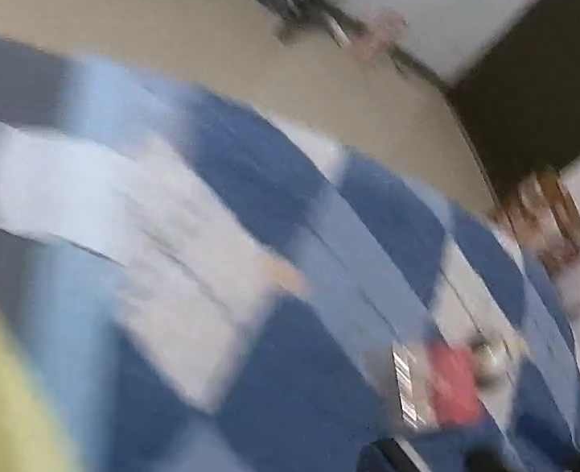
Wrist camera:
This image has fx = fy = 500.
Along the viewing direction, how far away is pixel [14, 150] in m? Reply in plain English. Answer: Measured from the camera, pixel [14, 150] is 0.213 m away.
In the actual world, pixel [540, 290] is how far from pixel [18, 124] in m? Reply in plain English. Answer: The direct distance between pixel [540, 290] and pixel [18, 124] works out to 0.515 m.
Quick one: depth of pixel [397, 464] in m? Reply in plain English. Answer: The distance between the lens and pixel [397, 464] is 0.092 m.
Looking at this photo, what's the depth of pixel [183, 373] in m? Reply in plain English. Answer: From the lens, pixel [183, 373] is about 0.209 m away.
